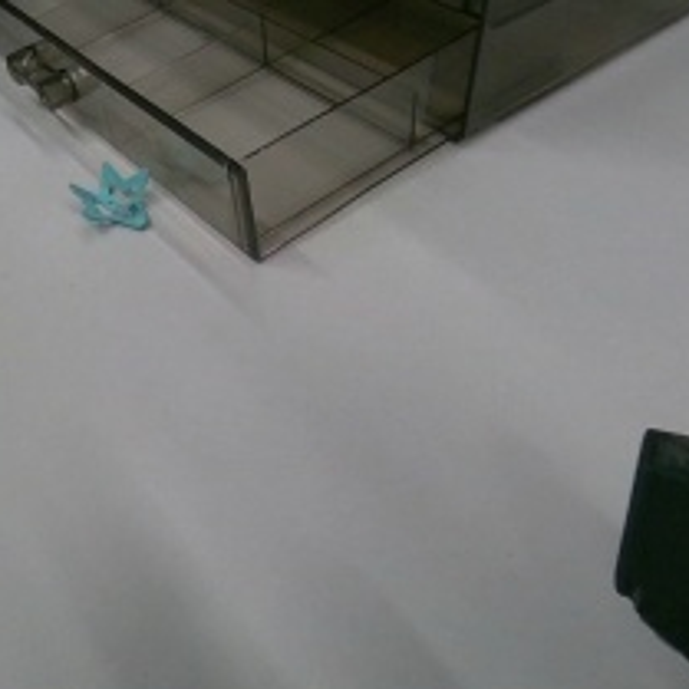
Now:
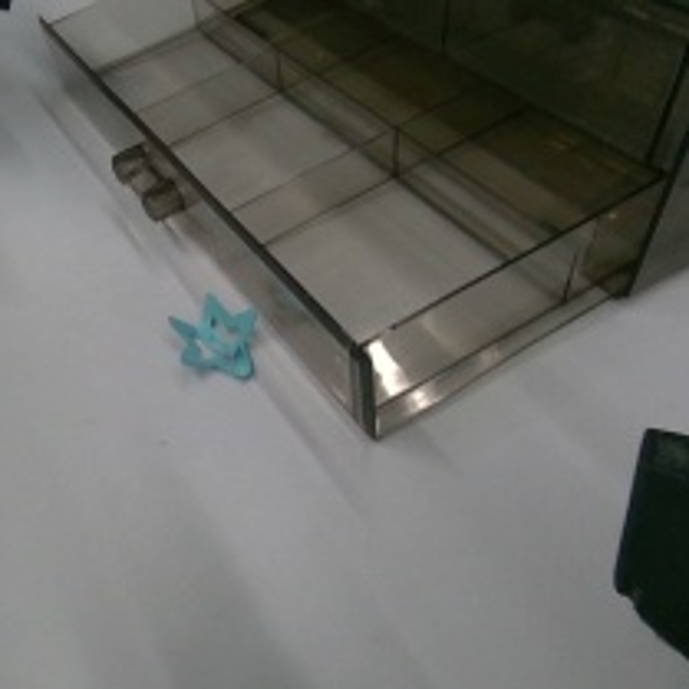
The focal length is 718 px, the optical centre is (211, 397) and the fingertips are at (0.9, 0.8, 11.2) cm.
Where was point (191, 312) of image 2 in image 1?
[90, 182]
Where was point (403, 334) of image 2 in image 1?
[277, 170]
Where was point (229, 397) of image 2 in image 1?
[128, 244]
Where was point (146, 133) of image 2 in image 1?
[41, 32]
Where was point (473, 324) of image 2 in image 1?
[337, 165]
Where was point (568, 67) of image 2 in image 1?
out of view
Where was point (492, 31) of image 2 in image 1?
out of view
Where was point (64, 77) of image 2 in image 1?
out of view
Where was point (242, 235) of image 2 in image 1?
[125, 94]
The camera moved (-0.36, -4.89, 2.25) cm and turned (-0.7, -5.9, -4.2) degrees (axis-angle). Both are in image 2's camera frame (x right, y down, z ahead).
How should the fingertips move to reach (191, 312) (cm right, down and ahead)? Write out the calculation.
Match in image 1: (90, 182)
Lens distortion: small
Corrected for the turn = (90, 182) rotated by (0.7, 5.9, 4.2) degrees = (181, 169)
Shift in y = 169 - 312 = -143 px
Pixels from centre = 169 - 397 = -228 px
Depth = (focal length * move down - pixels from centre * move ahead) / shift = (718 * (-4.89) - (-228) * 2.25) / (-143) = (-3511.02 - (-513)) / (-143) = -2998.02 / (-143) = 21.0 cm
Right of the camera = (x - centre x) * depth / focal length = (191 - 211) * 21.0 / 718 = -0.6 cm
Down from the camera = (y - centre y) * depth / focal length = (312 - 397) * 21.0 / 718 = -2.5 cm
Offset = (right, down, depth) - fingertips = (-0.6, -2.5, 21.0) - (0.9, 0.8, 11.2) = (-1.5, -3.3, 9.8) cm
Would the fingertips close on that exact spot? no
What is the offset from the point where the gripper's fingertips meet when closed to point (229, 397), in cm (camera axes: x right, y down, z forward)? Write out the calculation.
Match in image 1: (128, 244)
Lens distortion: small
Corrected for the turn = (128, 244) rotated by (0.7, 5.9, 4.2) degrees = (214, 233)
Shift in y = 233 - 397 = -164 px
Pixels from centre = 233 - 397 = -164 px
Depth = (focal length * move down - pixels from centre * move ahead) / shift = (718 * (-4.89) - (-164) * 2.25) / (-164) = (-3511.02 - (-369)) / (-164) = -3142.02 / (-164) = 19.2 cm
Right of the camera = (x - centre x) * depth / focal length = (229 - 211) * 19.2 / 718 = 0.5 cm
Down from the camera = (y - centre y) * depth / focal length = (397 - 397) * 19.2 / 718 = 0.0 cm
Offset = (right, down, depth) - fingertips = (0.5, 0.0, 19.2) - (0.9, 0.8, 11.2) = (-0.4, -0.8, 8.0) cm
Would the fingertips close on that exact spot? no
